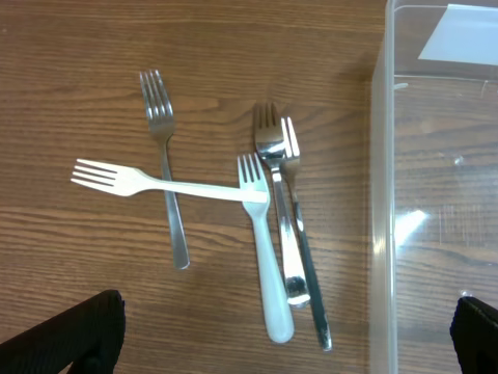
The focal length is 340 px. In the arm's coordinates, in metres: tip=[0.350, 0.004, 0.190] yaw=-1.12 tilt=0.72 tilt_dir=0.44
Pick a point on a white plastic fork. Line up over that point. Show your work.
White plastic fork: at (121, 181)
Where the gripper would land: (287, 287)
Offset right in the image: about -0.151 m
Offset up in the image: about 0.091 m
Image right, in the arm's axes = (cos(yaw), sin(yaw)) = (cos(-1.12), sin(-1.12)) = (0.436, -0.900)
Image up, in the arm's axes = (-sin(yaw), cos(yaw)) = (0.900, 0.436)
Move = offset right * image right + offset up * image up = -0.151 * (0.436, -0.900) + 0.091 * (0.900, 0.436) = (0.016, 0.176) m
Goal = tip + move = (0.350, 0.004) + (0.016, 0.176) = (0.366, 0.180) m
Distance to move = sqrt(0.016^2 + 0.176^2) = 0.177 m
Already lined up (within 0.02 m)? 0.177 >= 0.02, so no
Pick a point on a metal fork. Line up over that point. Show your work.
Metal fork: at (270, 143)
Where the gripper would land: (287, 287)
Offset right in the image: about -0.017 m
Offset up in the image: about 0.126 m
Image right, in the arm's axes = (cos(yaw), sin(yaw)) = (cos(-1.12), sin(-1.12)) = (0.436, -0.900)
Image up, in the arm's axes = (-sin(yaw), cos(yaw)) = (0.900, 0.436)
Move = offset right * image right + offset up * image up = -0.017 * (0.436, -0.900) + 0.126 * (0.900, 0.436) = (0.106, 0.070) m
Goal = tip + move = (0.350, 0.004) + (0.106, 0.070) = (0.456, 0.074) m
Distance to move = sqrt(0.106^2 + 0.070^2) = 0.127 m
Already lined up (within 0.02 m)? 0.127 >= 0.02, so no
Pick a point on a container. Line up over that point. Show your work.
Container: at (495, 107)
Where the gripper would land: (287, 287)
Offset right in the image: about 0.202 m
Offset up in the image: about 0.170 m
Image right, in the arm's axes = (cos(yaw), sin(yaw)) = (cos(-1.12), sin(-1.12)) = (0.436, -0.900)
Image up, in the arm's axes = (-sin(yaw), cos(yaw)) = (0.900, 0.436)
Move = offset right * image right + offset up * image up = 0.202 * (0.436, -0.900) + 0.170 * (0.900, 0.436) = (0.241, -0.108) m
Goal = tip + move = (0.350, 0.004) + (0.241, -0.108) = (0.591, -0.104) m
Distance to move = sqrt(0.241^2 + (-0.108)^2) = 0.264 m
Already lined up (within 0.02 m)? 0.264 >= 0.02, so no
